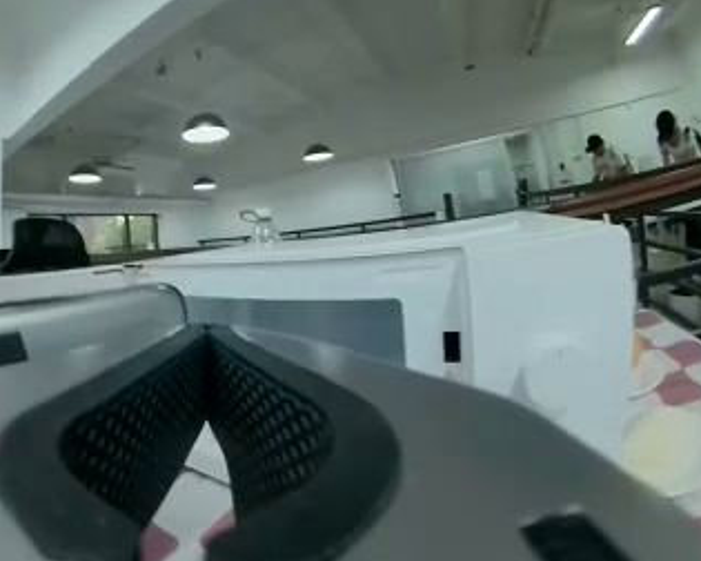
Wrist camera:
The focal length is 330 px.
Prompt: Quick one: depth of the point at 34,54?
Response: about 152.8 cm

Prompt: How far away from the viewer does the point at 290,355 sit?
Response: about 9.7 cm

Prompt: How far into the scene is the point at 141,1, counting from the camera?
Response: about 107.2 cm

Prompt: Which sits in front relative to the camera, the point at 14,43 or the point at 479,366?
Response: the point at 479,366

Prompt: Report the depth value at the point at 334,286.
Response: about 27.2 cm

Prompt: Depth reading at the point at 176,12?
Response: about 109.4 cm

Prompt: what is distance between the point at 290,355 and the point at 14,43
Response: about 409.9 cm

